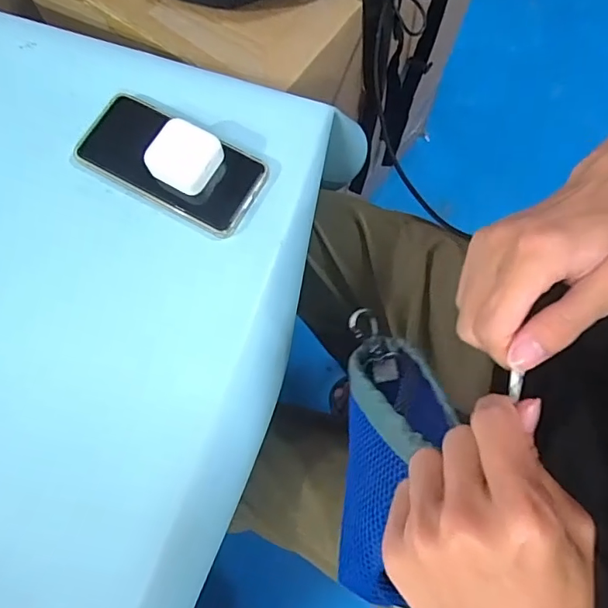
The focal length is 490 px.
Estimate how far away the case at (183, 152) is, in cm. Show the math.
Opposite edges: (155, 136), (212, 176)
Physical size parallel to the image plane ≈ 6.1 cm
Size in pixels = √((212 − 155)² + (176 − 136)²) = 70 px
Distance from the camera = focal length × physical size / size in pixels = 490 × 6.1 / 70 = 42.7 cm
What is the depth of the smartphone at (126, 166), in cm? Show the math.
Opposite edges: (95, 122), (251, 204)
Physical size parallel to the image plane ≈ 15.7 cm
Size in pixels = √((251 − 95)² + (204 − 122)²) = 176 px
Distance from the camera = focal length × physical size / size in pixels = 490 × 15.7 / 176 = 43.7 cm
